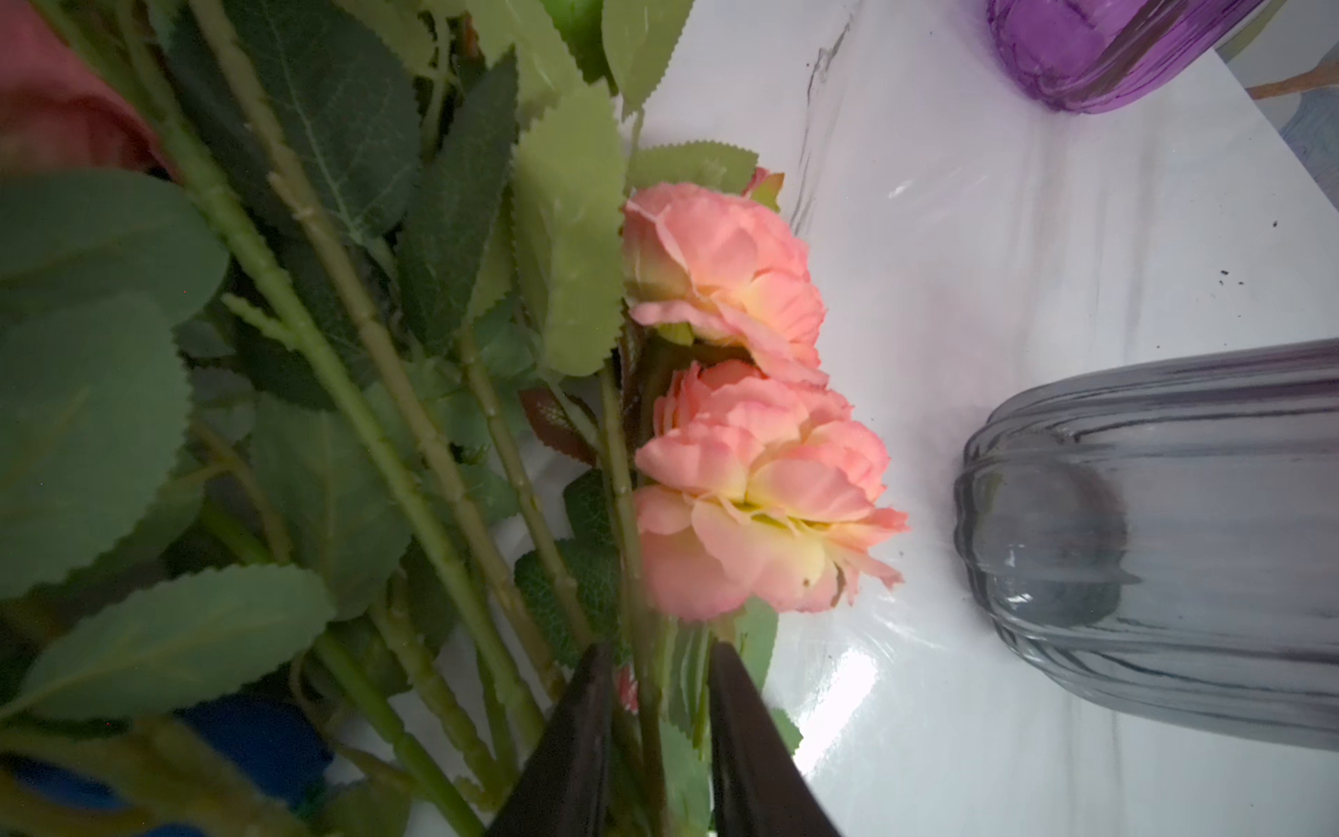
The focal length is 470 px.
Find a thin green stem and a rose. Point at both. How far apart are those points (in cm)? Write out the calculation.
Thin green stem: pixel (360, 690), depth: about 10.2 cm
Rose: pixel (760, 518), depth: about 9.4 cm
Offset across the image: about 9.3 cm
Depth offset = 10.2 - 9.4 = 0.8 cm
Total distance = sqrt(offset across the image^2 + depth offset^2) = sqrt(9.3^2 + 0.8^2) = 9.3 cm
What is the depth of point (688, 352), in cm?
10.4
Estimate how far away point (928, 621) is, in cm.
16.5
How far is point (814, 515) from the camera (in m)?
0.094
